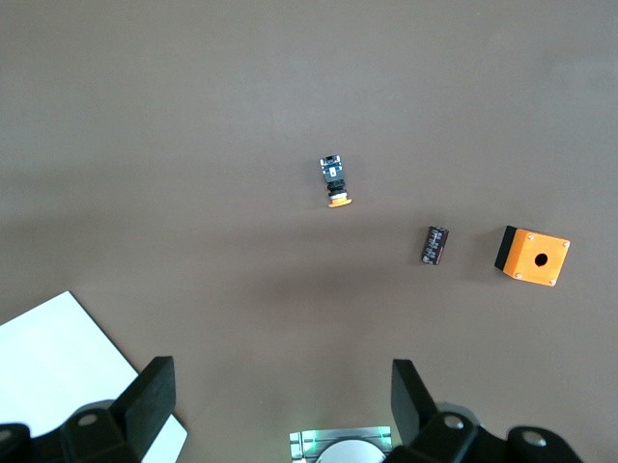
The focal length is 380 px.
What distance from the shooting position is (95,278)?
0.655 meters

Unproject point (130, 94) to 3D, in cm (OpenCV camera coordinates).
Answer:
(-28.8, -22.2, 59.1)

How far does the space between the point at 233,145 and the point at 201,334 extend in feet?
1.125

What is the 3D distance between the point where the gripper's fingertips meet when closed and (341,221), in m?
0.482

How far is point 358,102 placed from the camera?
59.5 centimetres

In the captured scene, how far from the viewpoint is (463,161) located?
2.016 ft

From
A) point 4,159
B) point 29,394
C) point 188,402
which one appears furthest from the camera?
point 188,402

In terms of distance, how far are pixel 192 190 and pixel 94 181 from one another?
16.5cm

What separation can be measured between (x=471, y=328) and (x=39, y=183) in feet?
2.603

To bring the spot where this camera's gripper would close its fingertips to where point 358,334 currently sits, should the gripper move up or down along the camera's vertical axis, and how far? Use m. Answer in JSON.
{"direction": "down", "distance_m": 0.125}

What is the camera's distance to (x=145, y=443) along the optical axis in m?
0.122

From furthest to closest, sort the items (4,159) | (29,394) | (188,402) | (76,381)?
(188,402), (4,159), (76,381), (29,394)

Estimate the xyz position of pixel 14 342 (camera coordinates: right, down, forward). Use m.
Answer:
(-0.415, 0.154, 0.518)

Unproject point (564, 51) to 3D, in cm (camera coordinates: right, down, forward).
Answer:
(39.6, -28.5, 58.0)

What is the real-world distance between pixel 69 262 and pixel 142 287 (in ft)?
0.437

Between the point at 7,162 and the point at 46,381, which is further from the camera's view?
the point at 7,162

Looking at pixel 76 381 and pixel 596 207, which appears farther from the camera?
pixel 596 207

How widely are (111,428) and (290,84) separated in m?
0.564

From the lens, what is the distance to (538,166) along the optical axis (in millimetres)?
617

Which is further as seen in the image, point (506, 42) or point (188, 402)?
point (188, 402)

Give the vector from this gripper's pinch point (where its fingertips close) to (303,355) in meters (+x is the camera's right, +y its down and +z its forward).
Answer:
(-0.003, 0.166, 0.524)

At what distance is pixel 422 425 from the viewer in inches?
4.43

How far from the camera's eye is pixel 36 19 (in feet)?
1.864

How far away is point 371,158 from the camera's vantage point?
0.614m

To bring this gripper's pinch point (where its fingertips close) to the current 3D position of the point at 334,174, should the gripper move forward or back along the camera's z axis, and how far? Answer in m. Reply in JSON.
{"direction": "forward", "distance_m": 0.425}

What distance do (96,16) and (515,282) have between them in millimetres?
814

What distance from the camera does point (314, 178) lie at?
62.0 cm
